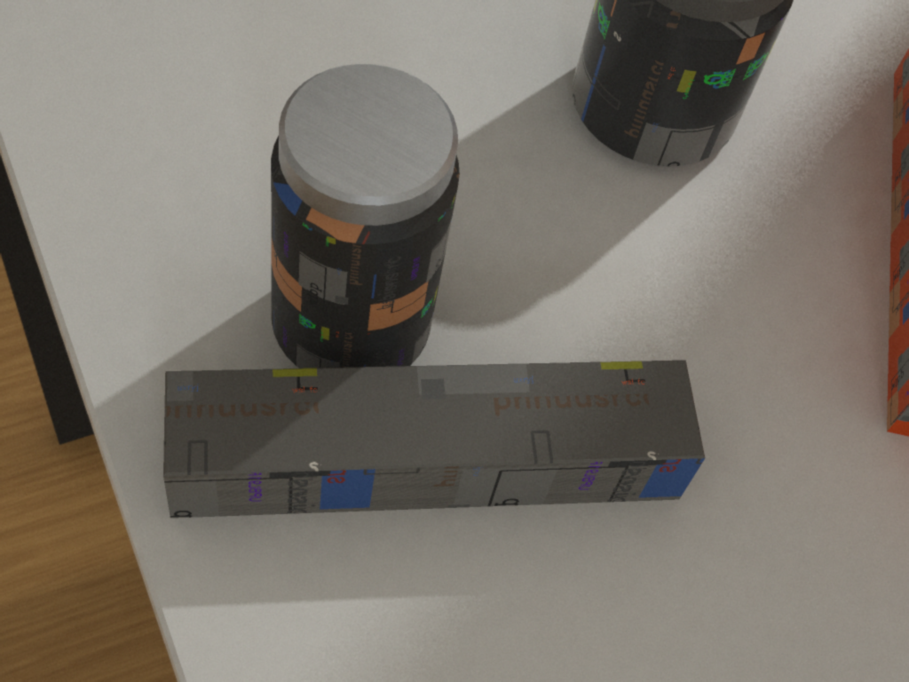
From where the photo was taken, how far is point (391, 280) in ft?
1.538

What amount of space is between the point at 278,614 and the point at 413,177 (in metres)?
0.166

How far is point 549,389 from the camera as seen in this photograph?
19.77 inches

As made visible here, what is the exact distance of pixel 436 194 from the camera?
0.446 metres

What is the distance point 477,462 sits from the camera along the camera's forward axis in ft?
1.587

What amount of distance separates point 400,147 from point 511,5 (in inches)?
9.19

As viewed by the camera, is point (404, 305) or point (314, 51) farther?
point (314, 51)

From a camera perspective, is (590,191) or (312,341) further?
(590,191)

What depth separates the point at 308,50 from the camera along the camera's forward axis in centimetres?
62.2

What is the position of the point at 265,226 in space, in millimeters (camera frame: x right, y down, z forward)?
(-79, -48, 571)

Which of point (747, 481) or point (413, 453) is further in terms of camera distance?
point (747, 481)

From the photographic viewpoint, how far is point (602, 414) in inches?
19.66

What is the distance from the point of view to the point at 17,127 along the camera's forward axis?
1.910 ft

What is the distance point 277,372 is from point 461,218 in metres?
0.130

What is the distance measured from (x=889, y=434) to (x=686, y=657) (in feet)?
0.437

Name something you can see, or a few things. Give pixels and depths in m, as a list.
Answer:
- jar [359,217]: 0.438 m

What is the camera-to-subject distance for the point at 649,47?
21.57 inches

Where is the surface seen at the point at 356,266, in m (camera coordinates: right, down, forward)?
(-0.033, -0.025, 0.458)
